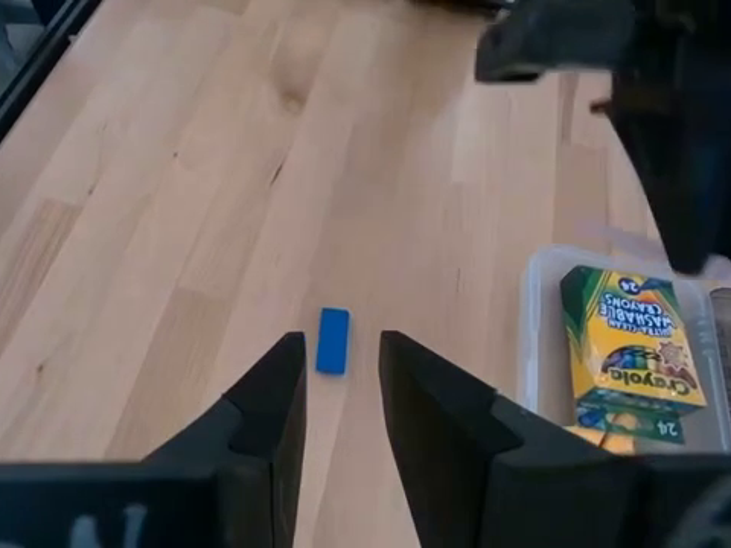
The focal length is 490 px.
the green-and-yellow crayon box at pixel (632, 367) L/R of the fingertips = right
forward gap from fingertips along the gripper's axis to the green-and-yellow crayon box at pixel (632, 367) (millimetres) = 187
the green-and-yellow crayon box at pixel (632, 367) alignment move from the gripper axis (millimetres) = 209 to the right, then 119 down
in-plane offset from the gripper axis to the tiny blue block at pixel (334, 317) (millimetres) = 11 to the right, then 104 down
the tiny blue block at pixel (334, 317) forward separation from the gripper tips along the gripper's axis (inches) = 9
